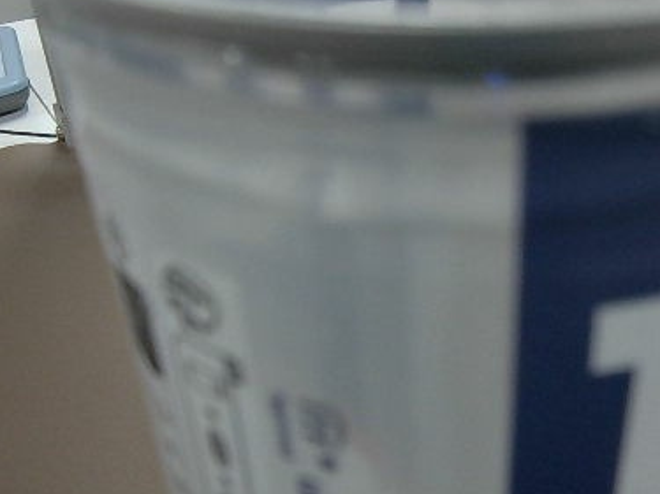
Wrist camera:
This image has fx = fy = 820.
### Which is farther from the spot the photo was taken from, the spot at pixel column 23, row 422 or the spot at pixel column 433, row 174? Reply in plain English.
The spot at pixel column 23, row 422 sits farther back.

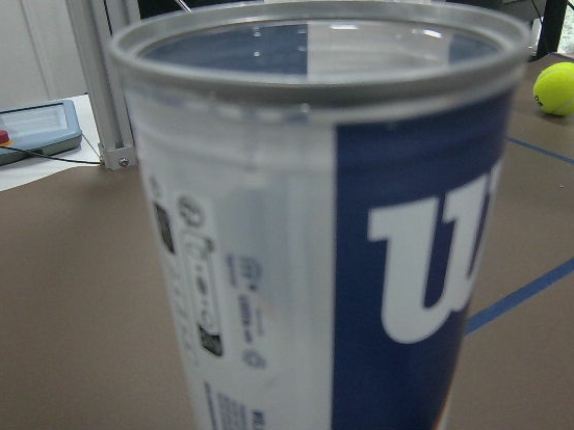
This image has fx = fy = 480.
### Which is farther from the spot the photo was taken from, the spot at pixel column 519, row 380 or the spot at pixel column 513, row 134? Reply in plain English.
The spot at pixel column 513, row 134 sits farther back.

